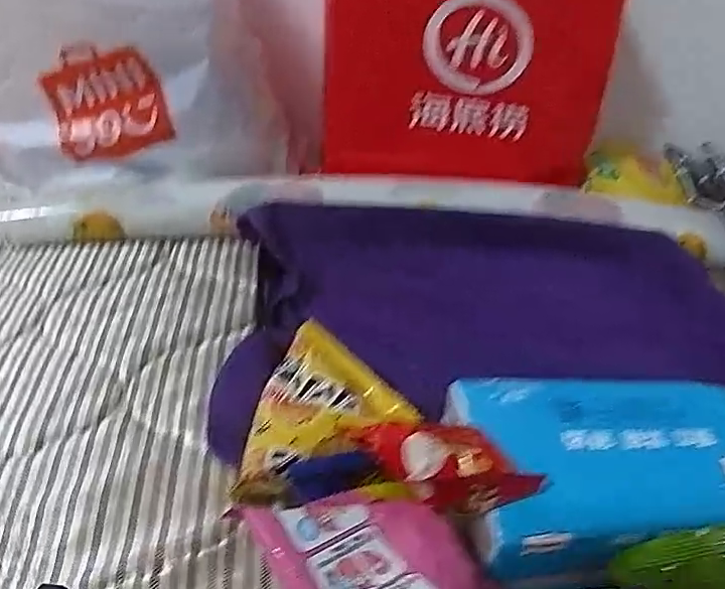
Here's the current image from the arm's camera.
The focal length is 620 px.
**i need the depth for the surface at (181, 244)
(Unit: centimeters)**
46.2 cm

**distance from camera to the surface at (273, 323)? (Unit: centimeters)**
36.1 cm

**farther from camera: the surface at (392, 298) or the surface at (704, 34)?**
the surface at (704, 34)

**Q: distance between the surface at (273, 323) and the surface at (704, 34)? (Unit: centimeters)**
55.6 cm

**camera to the surface at (651, 119) distance pls
(Unit: centimeters)**
61.6 cm

**Find the distance between the surface at (374, 95) and the camera. (Unit: centimeters)**
48.3 cm

